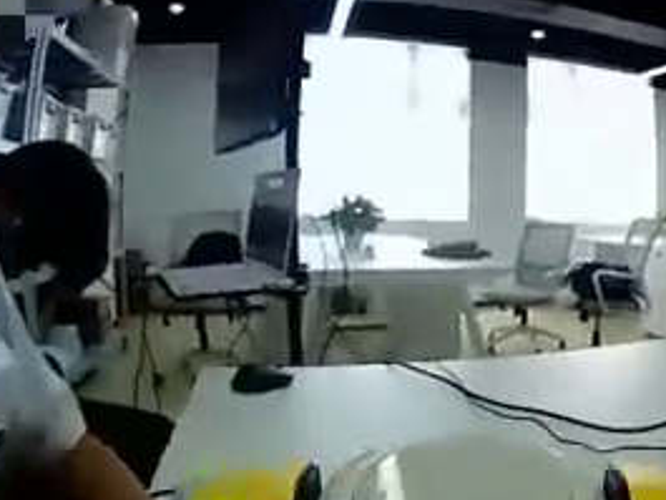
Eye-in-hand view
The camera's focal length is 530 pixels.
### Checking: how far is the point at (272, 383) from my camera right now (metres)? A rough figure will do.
Roughly 0.80 metres.

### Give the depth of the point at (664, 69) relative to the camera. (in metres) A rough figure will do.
Roughly 4.69 metres.

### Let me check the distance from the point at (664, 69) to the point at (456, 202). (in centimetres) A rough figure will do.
Roughly 281 centimetres.

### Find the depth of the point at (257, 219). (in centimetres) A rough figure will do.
Roughly 140 centimetres.

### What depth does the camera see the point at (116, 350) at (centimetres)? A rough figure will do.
Roughly 342 centimetres.

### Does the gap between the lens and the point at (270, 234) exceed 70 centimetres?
Yes.

